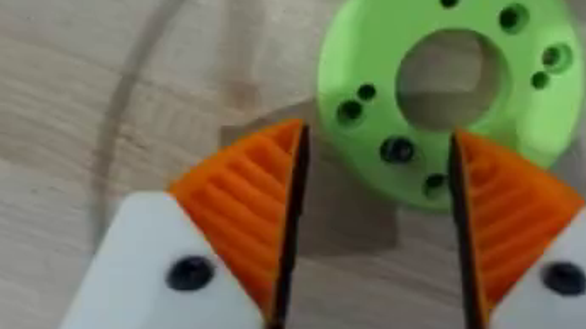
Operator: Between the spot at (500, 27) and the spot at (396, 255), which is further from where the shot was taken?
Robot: The spot at (396, 255).
